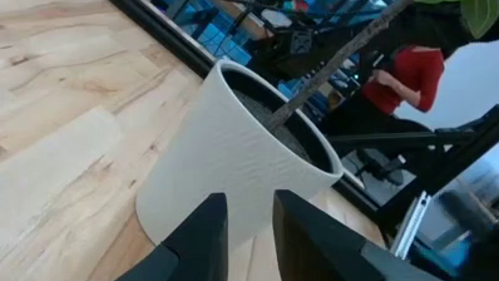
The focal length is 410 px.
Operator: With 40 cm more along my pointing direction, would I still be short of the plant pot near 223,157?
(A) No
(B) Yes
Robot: A
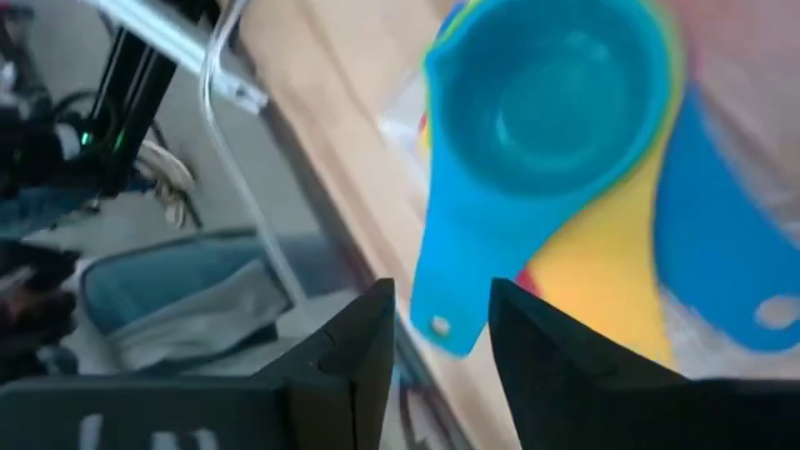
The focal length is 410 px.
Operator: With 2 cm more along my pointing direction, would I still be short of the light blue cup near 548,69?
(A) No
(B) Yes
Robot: B
